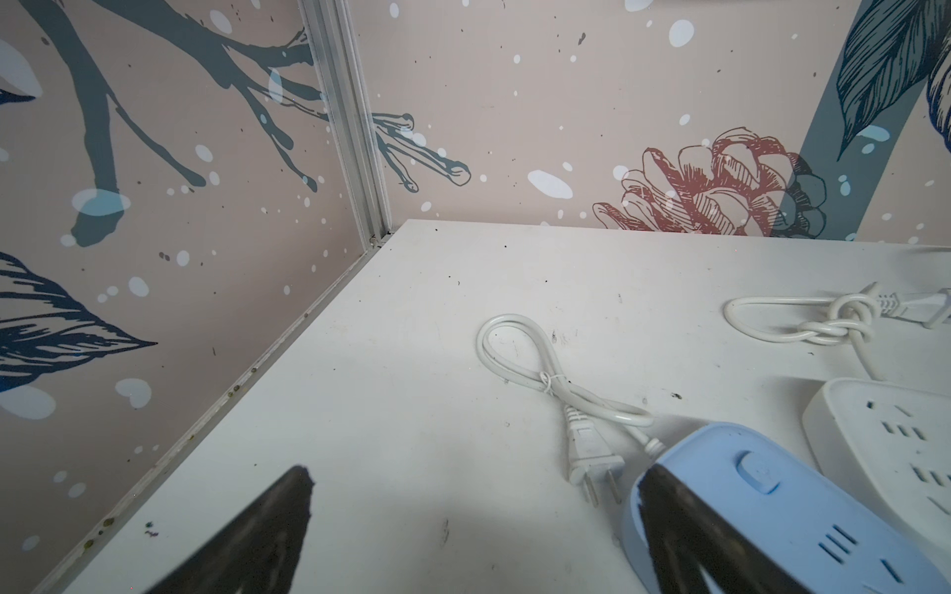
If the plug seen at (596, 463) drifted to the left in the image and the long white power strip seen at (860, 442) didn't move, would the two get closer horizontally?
no
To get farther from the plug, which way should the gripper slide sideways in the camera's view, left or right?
left
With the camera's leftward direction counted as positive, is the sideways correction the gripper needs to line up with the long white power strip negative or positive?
negative
